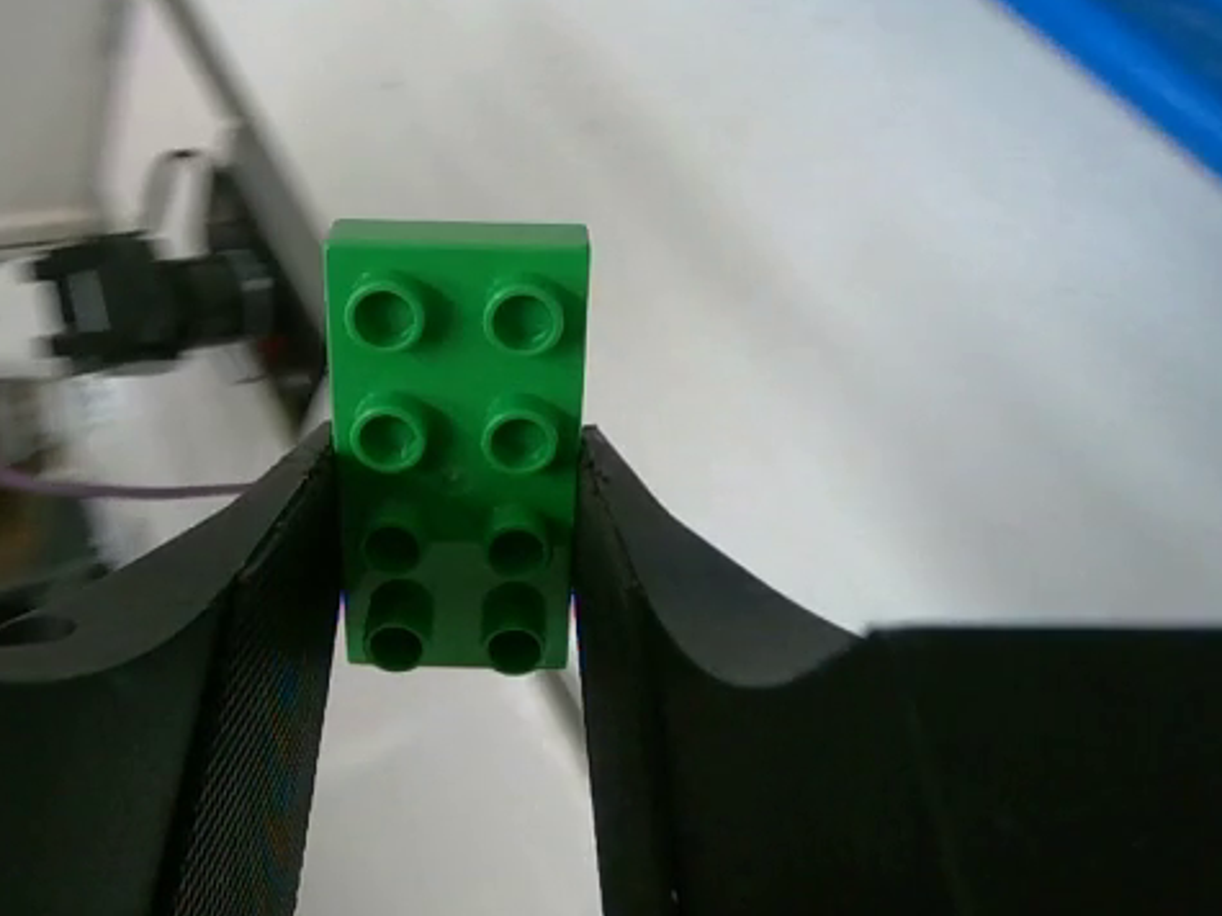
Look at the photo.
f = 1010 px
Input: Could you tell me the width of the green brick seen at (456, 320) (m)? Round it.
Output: Approx. 0.03 m
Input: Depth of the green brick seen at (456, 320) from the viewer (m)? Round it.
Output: Approx. 0.12 m
